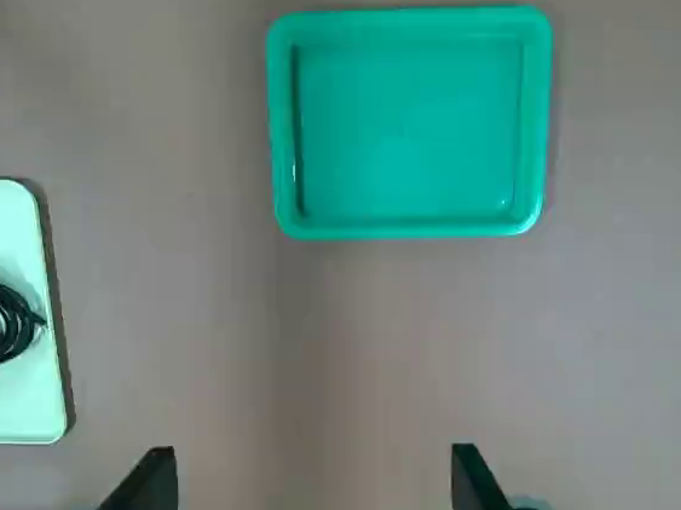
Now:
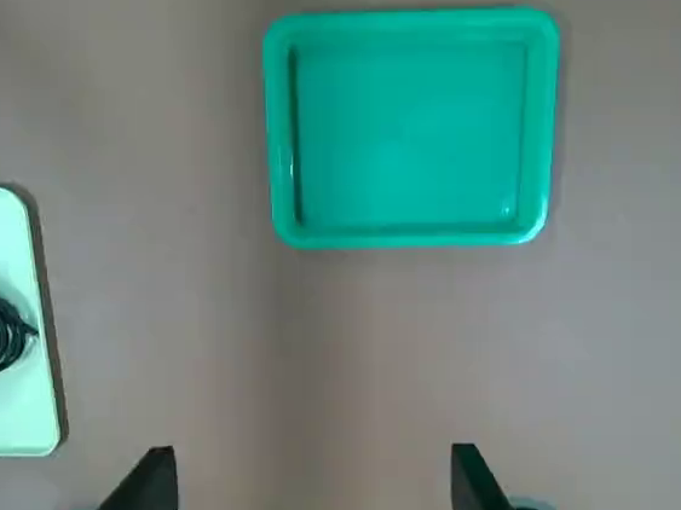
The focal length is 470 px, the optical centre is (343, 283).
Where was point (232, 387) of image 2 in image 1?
[235, 376]
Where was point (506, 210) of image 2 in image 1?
[502, 203]
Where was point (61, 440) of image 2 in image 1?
[67, 428]
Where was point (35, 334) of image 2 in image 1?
[44, 324]
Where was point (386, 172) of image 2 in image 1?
[386, 165]
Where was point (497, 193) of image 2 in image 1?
[494, 187]
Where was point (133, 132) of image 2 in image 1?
[140, 126]
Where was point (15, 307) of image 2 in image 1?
[24, 297]
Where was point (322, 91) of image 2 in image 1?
[323, 87]
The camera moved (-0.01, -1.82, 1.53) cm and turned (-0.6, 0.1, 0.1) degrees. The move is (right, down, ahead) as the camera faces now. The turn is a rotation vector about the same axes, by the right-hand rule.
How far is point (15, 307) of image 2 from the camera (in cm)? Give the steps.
Match in image 1: (24, 297)
Lens distortion: small
Corrected for the turn = (24, 297) rotated by (0.6, -0.1, -0.1) degrees = (23, 293)
Shift in y = 293 - 307 = -14 px
Pixels from centre = 293 - 283 = 10 px
Depth = (focal length * move down - pixels from centre * move ahead) / shift = (470 * (-1.82) - 10 * 1.53) / (-14) = (-855.4 - 15.3) / (-14) = -870.7 / (-14) = 62.2 cm
